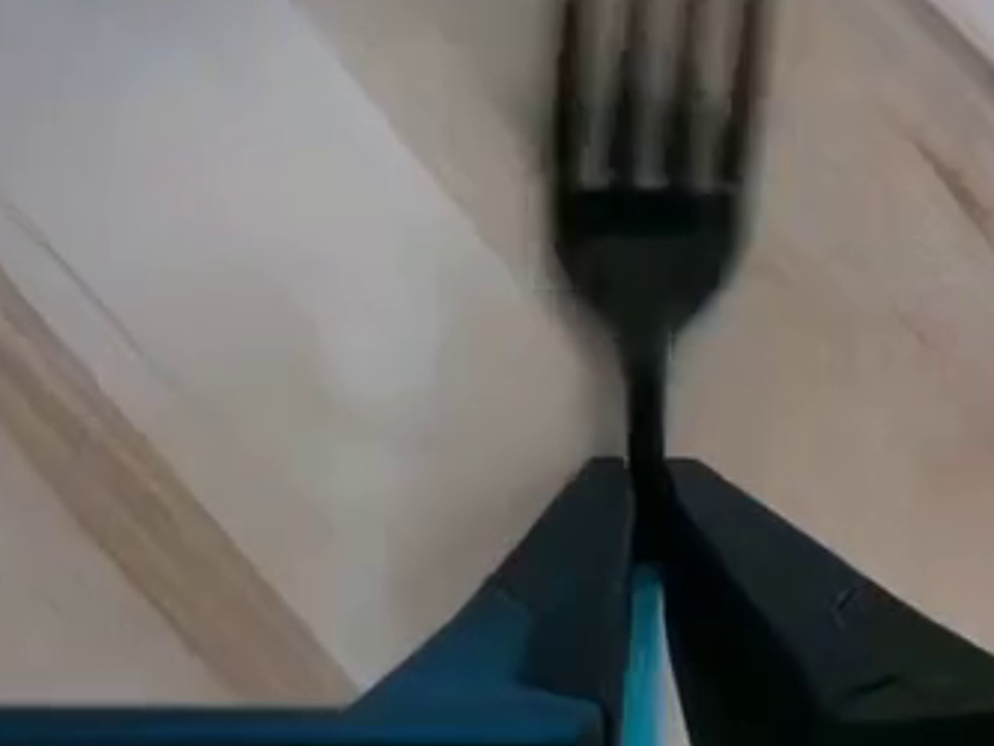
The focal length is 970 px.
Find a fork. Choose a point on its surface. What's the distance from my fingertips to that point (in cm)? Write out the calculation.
Where the fingertips would meet: at (669, 512), depth ≈ 10.9 cm
Fork: at (652, 141), depth ≈ 10.3 cm
Forward = object depth - fingertip depth = 10.3 - 10.9 = -0.6 cm
Right of the fingertips ≈ -0.2 cm
Down from the fingertips ≈ -4.0 cm
Straight-line distance = sqrt(forward^2 + right^2 + down^2) = sqrt((-0.6)^2 + (-0.2)^2 + (-4.0)^2) = 4.0 cm
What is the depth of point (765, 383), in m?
0.107
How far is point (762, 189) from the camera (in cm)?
10.5
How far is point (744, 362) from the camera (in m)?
0.107
